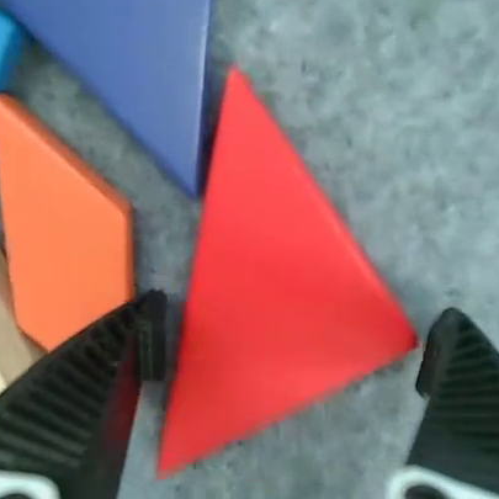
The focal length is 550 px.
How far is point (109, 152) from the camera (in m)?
0.115
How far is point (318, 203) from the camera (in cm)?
10.4
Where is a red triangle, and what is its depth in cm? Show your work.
Position in the image: (291, 317)
Edge pixels: (193, 270), (398, 307)
Apparent size = √((398 − 193)² + (307 − 270)²) = 208 px
Actual size ≈ 4.1 cm
Depth = focal length × actual size ÷ apparent size = 550 × 4.1 ÷ 208 = 10.8 cm
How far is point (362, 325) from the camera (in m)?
0.110
